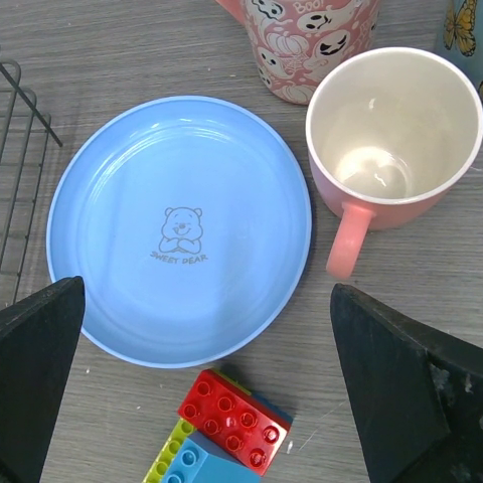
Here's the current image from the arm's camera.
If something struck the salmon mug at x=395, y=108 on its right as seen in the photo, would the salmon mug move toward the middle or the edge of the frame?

The middle

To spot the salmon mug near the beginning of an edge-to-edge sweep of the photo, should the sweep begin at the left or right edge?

Right

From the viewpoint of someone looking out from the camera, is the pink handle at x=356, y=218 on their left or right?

Right

